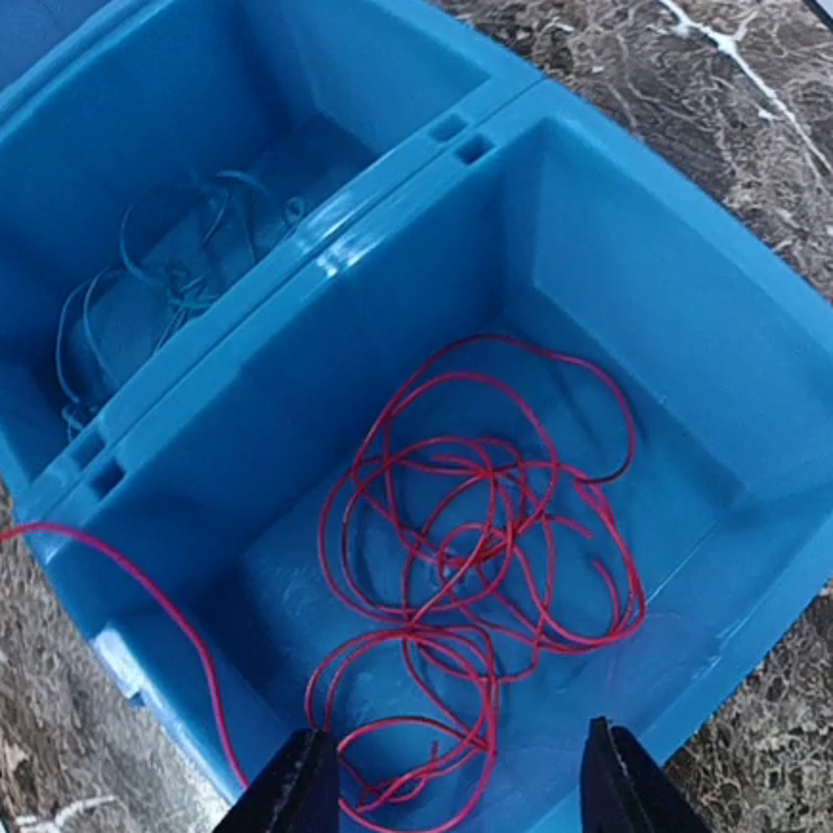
| end effector tip to the smooth-walled blue plastic bin at 549,230 distance | 186 mm |
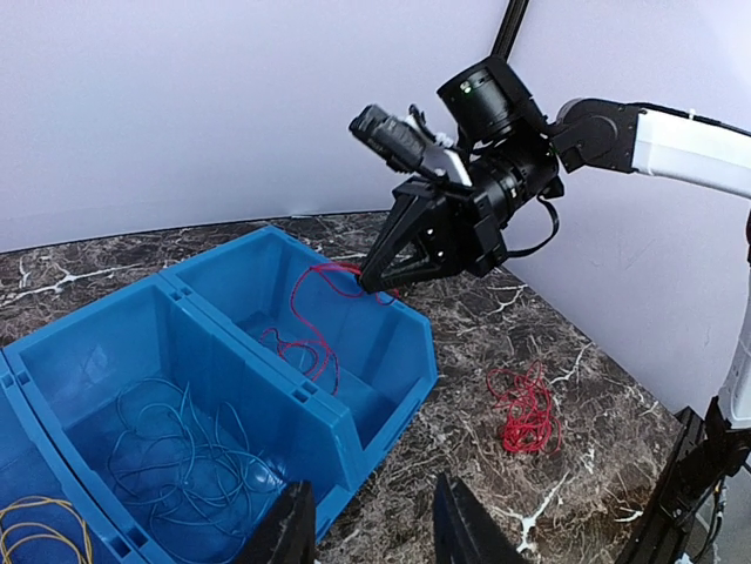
| end effector tip to the blue plastic three-compartment bin at 160,388 distance | 327 mm |
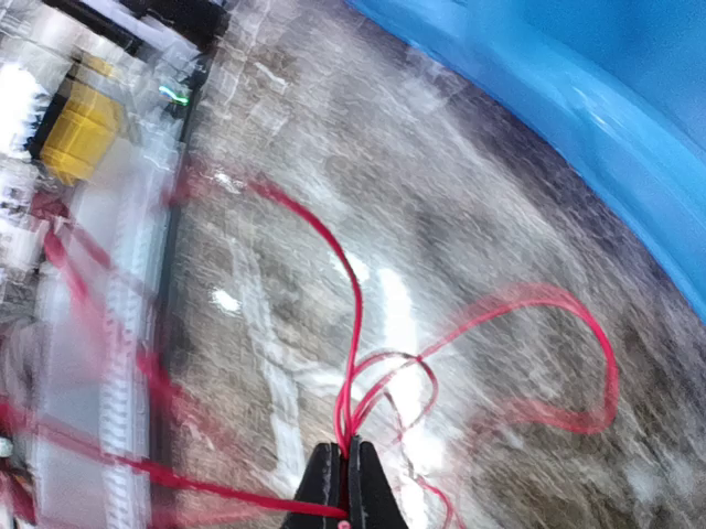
| end effector tip to the smooth-walled blue plastic bin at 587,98 distance | 116 mm |
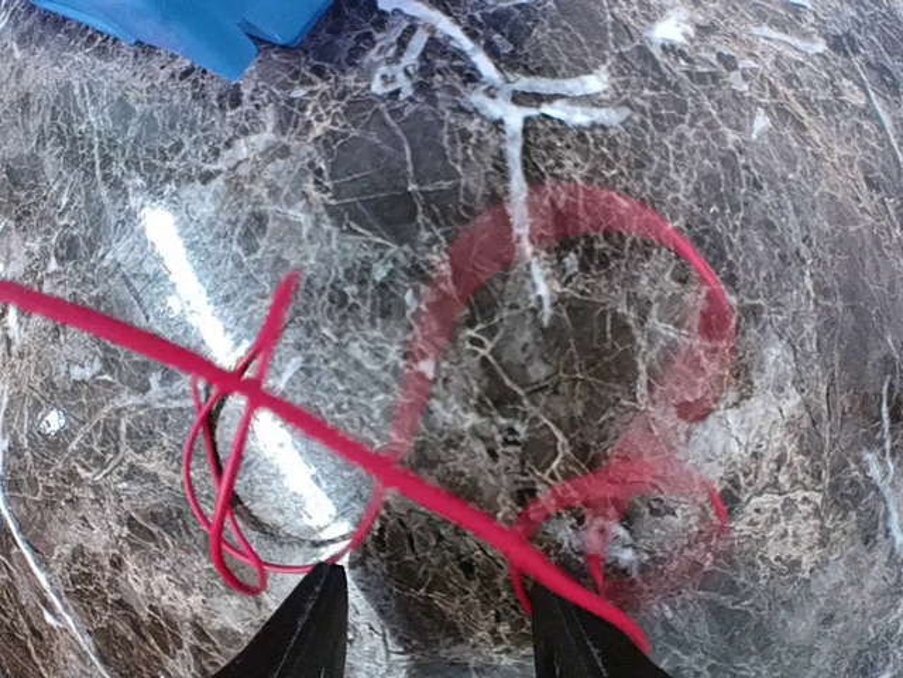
| end effector tip to the blue bin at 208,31 distance | 118 mm |
